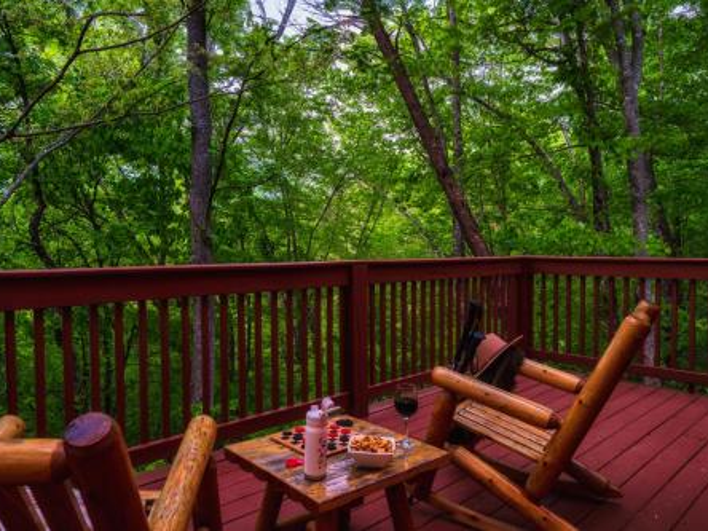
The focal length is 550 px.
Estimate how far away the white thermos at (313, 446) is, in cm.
164.5
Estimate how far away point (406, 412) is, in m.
2.064
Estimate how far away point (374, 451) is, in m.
1.740
